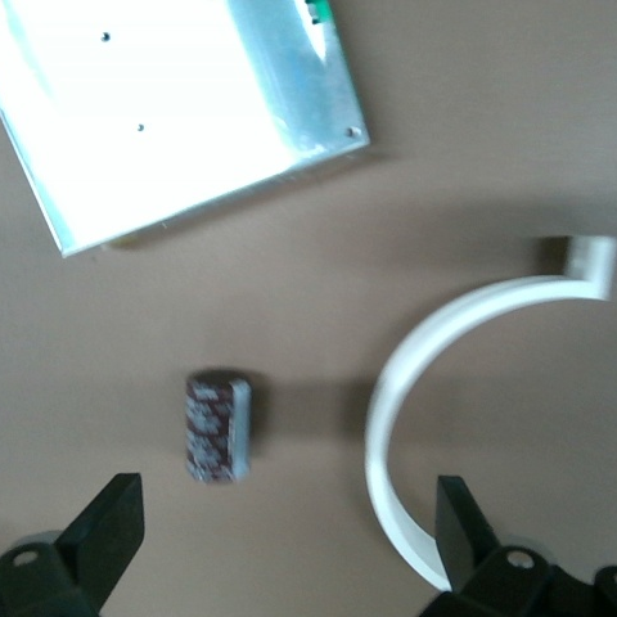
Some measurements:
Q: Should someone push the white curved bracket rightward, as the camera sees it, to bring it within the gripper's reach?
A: No
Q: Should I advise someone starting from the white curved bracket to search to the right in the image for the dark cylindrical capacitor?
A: No
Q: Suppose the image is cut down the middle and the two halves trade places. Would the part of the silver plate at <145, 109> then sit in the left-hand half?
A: No
